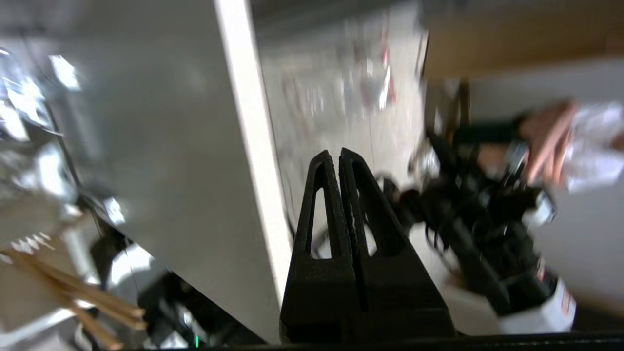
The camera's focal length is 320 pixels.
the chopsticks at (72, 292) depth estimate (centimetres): 30
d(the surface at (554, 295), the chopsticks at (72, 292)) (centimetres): 62
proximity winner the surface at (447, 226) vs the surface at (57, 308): surface at (57, 308)
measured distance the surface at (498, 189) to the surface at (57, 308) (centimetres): 57
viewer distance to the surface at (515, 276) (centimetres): 47
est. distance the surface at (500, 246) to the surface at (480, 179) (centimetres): 11
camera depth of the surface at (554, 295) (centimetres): 47
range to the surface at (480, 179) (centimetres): 49
